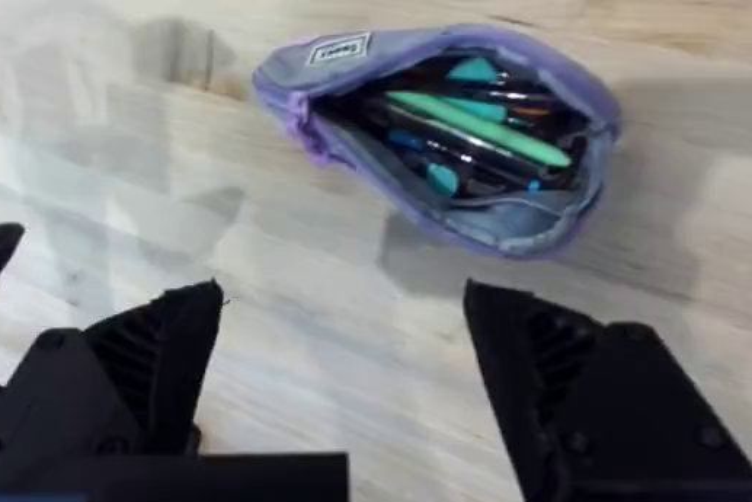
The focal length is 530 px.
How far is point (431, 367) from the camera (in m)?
0.387
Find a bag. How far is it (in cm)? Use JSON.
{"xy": [441, 131], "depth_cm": 31.6}
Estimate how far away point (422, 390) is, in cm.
39.3
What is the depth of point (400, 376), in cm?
39.8
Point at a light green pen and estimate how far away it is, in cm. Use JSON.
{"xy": [479, 130], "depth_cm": 30.7}
